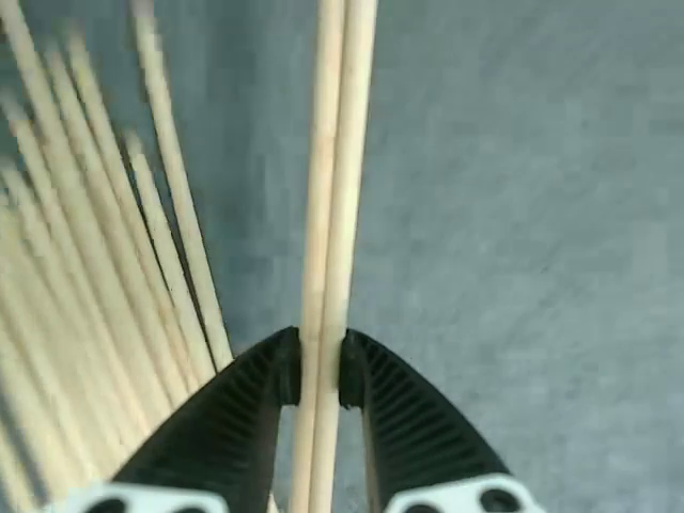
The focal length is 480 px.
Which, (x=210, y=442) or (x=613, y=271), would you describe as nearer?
(x=210, y=442)

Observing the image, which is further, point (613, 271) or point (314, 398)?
point (613, 271)

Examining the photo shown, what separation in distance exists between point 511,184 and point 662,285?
2.83 inches

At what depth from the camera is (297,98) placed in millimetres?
173

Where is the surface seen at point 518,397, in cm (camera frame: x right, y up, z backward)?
(6.2, -5.3, -18.3)

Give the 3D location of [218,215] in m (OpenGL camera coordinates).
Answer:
(-0.049, 0.015, -0.174)

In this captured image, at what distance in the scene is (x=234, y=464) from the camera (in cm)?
8.5

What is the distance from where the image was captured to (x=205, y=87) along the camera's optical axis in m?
0.170

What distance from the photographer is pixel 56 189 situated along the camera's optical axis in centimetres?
16.7

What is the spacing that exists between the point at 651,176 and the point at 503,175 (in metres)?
0.058

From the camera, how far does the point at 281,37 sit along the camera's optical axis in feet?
0.560

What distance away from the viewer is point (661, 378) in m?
0.188

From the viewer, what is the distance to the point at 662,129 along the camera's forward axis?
185mm

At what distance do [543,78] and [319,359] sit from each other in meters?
0.134

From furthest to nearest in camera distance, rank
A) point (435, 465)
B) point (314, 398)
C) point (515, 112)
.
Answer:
point (515, 112)
point (314, 398)
point (435, 465)

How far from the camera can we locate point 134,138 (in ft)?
0.559

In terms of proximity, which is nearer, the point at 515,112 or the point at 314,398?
the point at 314,398

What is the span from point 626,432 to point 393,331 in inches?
3.89

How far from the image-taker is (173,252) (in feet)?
0.561

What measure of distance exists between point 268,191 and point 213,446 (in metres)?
0.104

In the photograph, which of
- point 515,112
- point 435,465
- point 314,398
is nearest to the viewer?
point 435,465

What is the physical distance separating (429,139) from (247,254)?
79mm

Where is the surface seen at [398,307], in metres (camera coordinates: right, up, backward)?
(0.016, -0.019, -0.179)
